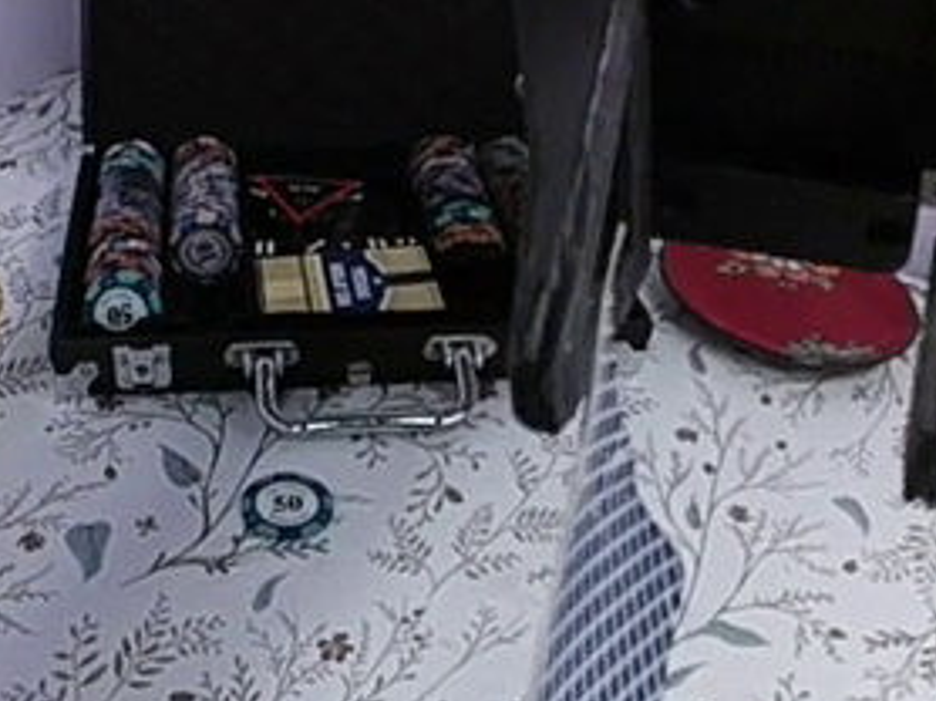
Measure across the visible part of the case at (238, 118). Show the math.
Actual size ≈ 25.9 cm
Endpoints: (84, 108), (497, 137)
Apparent size = √((497 - 84)² + (137 - 108)²) = 414 px
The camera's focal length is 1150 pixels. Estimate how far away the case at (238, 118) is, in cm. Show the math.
Depth = focal length · actual size / apparent size = 1150 · 25.9 / 414 = 71.9 cm
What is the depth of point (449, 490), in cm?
50.9
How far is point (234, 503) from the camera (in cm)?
48.7
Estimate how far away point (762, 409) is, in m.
0.580
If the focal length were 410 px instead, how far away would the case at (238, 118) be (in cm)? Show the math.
Depth = focal length · actual size / apparent size = 410 · 25.9 / 414 = 25.6 cm
